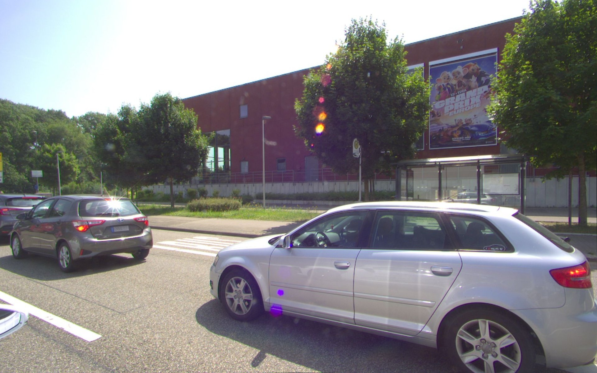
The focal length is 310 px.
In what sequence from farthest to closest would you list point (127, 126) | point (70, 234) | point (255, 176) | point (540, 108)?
point (255, 176), point (127, 126), point (540, 108), point (70, 234)

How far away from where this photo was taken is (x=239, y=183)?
31.1 metres

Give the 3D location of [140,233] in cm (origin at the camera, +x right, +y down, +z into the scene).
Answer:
(-357, 89, 686)

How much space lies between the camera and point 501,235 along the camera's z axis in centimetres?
248

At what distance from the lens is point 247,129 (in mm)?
32671

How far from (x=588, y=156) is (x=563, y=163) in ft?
2.70

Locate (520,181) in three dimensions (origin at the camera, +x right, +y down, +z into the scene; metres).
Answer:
(8.17, -0.37, 11.25)

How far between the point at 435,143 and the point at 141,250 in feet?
71.1

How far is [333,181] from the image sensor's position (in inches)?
1009

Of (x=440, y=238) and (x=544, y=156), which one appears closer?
(x=440, y=238)

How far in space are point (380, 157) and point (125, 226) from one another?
10151mm

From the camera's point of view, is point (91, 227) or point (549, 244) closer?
point (549, 244)

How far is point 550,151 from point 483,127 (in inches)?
471

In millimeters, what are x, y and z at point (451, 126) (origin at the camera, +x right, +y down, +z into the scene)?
(11215, -4608, 22432)

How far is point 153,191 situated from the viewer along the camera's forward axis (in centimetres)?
3559

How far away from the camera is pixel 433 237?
11.0 ft

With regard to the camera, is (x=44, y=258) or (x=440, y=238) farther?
(x=44, y=258)

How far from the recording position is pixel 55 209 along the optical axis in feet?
21.6

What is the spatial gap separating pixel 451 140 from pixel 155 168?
69.6 feet

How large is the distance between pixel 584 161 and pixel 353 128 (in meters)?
7.85

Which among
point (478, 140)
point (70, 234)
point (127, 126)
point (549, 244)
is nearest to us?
point (549, 244)

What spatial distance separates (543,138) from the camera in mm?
9486

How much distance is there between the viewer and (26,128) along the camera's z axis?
6929 centimetres
